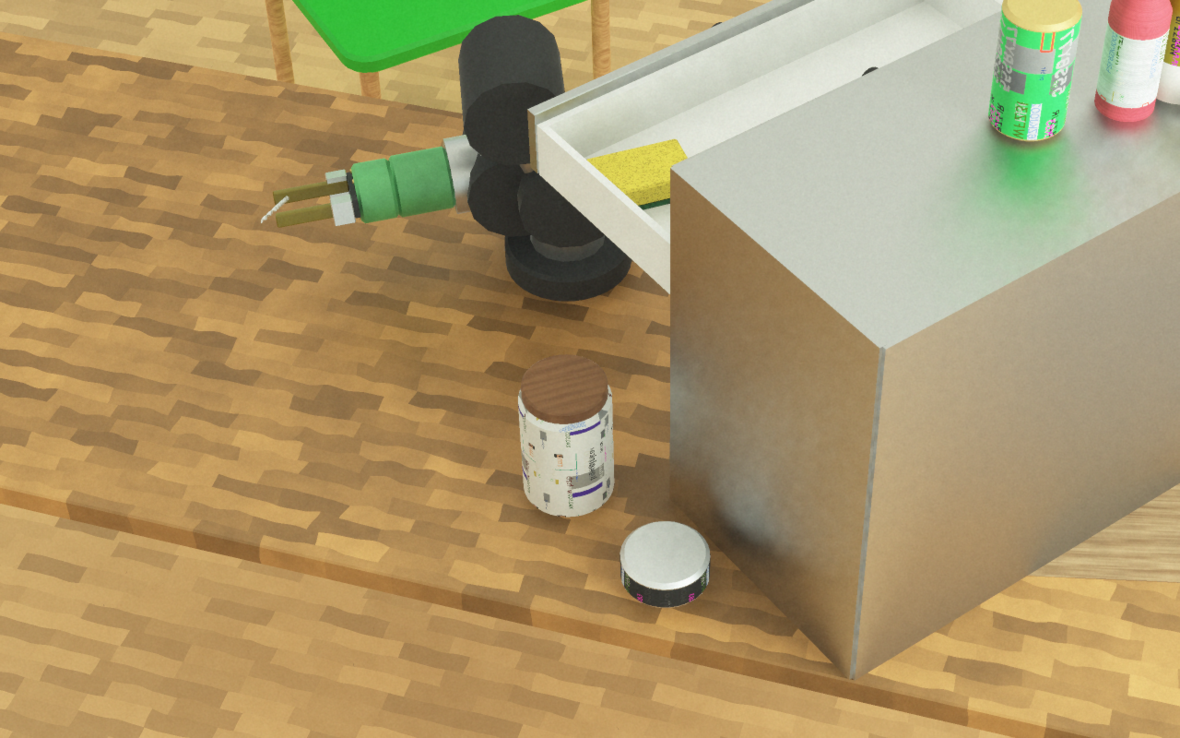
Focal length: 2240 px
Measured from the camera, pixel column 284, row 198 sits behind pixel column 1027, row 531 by 1 ft.
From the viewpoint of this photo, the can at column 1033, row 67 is 6 ft away.
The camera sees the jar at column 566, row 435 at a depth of 7 ft.
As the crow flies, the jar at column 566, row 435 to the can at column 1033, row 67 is 2 ft.
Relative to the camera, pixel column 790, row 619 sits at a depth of 7 ft.
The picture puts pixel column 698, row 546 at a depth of 7 ft.
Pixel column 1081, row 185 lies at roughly 6 ft from the camera.
